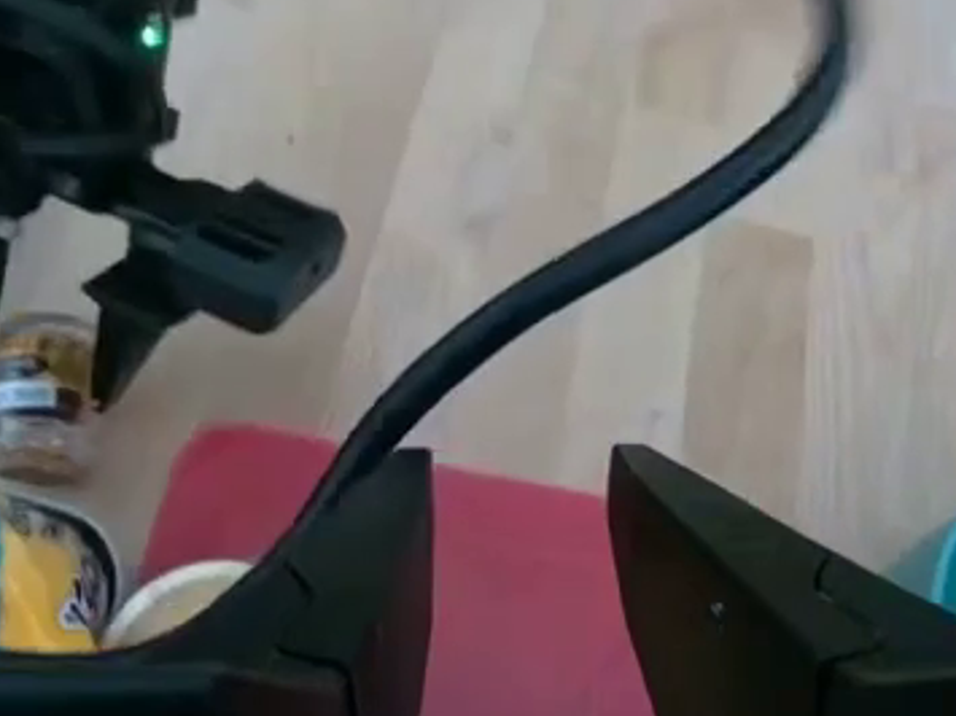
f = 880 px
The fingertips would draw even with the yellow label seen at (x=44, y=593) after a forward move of 67 millimetres.
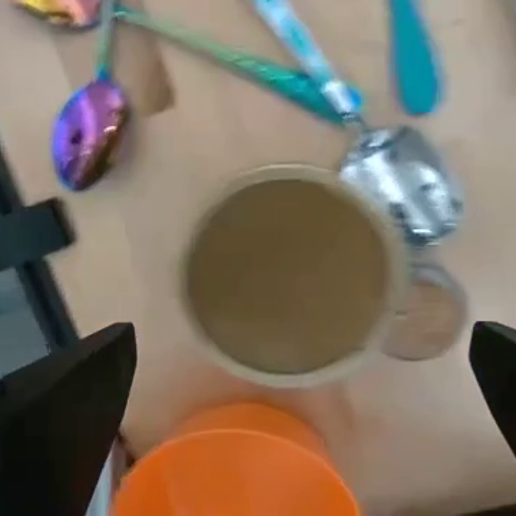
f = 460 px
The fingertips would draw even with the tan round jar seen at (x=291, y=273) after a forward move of 11 millimetres.
